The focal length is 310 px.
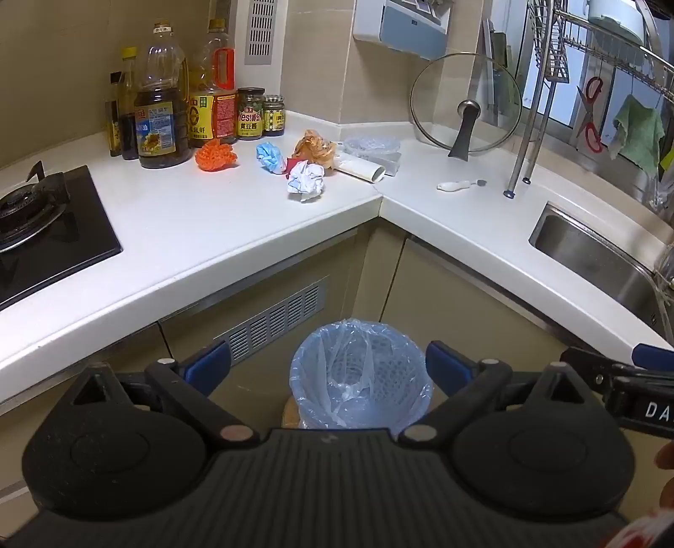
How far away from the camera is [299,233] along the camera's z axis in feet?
1.27

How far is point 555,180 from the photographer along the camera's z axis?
28.18 inches

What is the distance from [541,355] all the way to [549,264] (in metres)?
0.14

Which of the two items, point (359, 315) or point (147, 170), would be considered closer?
point (147, 170)

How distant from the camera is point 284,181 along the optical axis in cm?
49.5

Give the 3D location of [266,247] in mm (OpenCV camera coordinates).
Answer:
(-72, -24, 356)

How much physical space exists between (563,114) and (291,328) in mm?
1053

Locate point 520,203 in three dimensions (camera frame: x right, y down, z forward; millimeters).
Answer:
(426, -144, 594)

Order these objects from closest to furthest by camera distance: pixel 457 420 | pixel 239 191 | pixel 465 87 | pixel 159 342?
pixel 457 420 → pixel 159 342 → pixel 239 191 → pixel 465 87

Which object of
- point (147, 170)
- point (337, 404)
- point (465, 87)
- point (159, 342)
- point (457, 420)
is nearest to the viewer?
point (457, 420)

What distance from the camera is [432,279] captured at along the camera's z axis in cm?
51.3

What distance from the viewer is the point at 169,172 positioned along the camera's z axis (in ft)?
1.64

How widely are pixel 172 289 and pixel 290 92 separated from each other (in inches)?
25.11

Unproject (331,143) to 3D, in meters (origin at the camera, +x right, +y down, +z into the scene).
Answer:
(0.005, -0.204, 0.488)

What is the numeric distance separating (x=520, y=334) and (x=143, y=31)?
0.99m

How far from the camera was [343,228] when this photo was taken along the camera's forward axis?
1.491ft

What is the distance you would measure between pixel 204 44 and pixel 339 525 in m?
0.73

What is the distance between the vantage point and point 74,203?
382mm

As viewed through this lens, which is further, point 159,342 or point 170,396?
point 159,342

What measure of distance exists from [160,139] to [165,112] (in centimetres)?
5.1

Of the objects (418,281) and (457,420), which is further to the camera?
(418,281)

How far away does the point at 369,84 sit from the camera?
0.64 meters

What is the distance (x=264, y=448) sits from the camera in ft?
0.18
